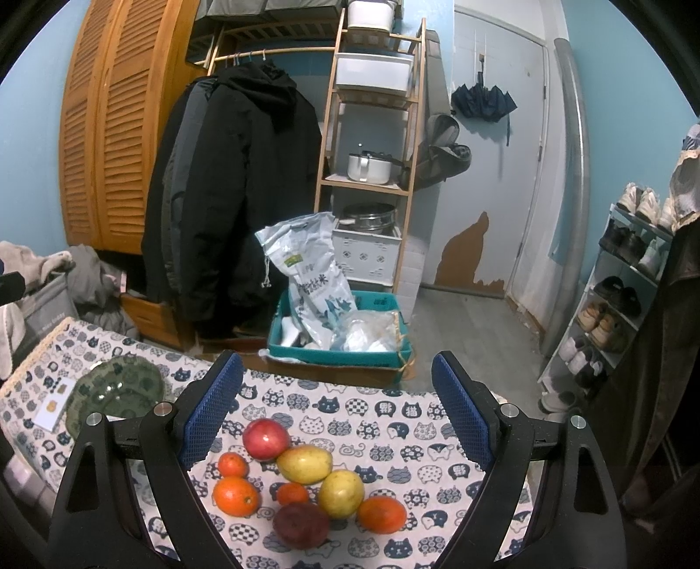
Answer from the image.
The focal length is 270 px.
Is the surface at column 222, row 453 in front of the surface at column 395, row 229, as seen from the camera? Answer yes or no. Answer: Yes
What is the direct line distance between the surface at column 525, row 203 and the surface at column 395, row 229? Answer in centimetres. Answer: 123.0
How far is the surface at column 382, row 414 from where the picture was taken? Answer in centimetres. Answer: 44.6
Estimate the camera's range to the surface at column 502, row 222. Answer in centimetres. Answer: 151.5
Out of the surface at column 108, row 324 and the surface at column 521, row 184, which is closer in? Answer: surface at column 108, row 324
How long would a straight line from the surface at column 502, row 222 to the surface at column 108, row 324 be? Answer in centimetres. Answer: 221.5
the depth at the surface at column 525, row 203? Answer in centimetres. Answer: 143.1
